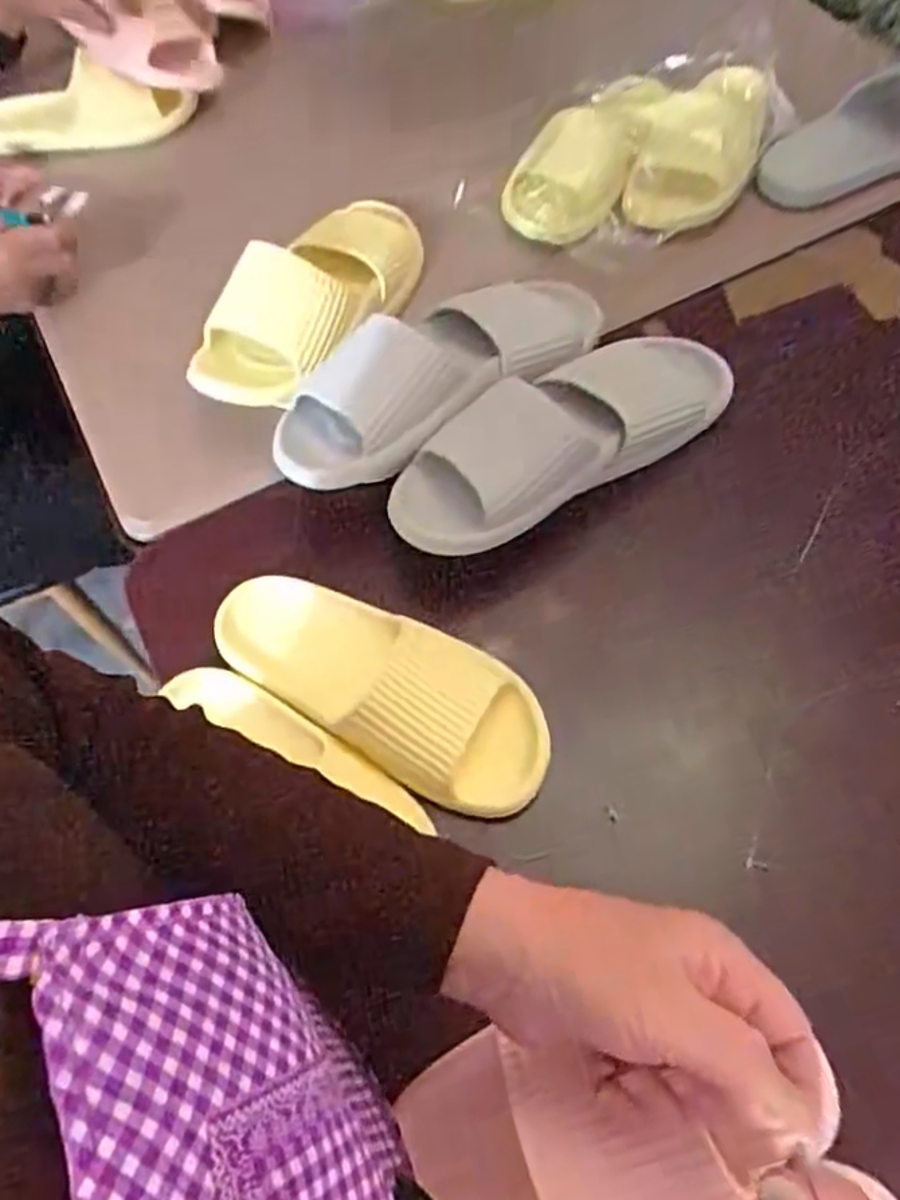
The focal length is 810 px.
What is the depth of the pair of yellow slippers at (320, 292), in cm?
70.4
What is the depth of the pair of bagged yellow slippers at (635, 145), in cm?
78.8
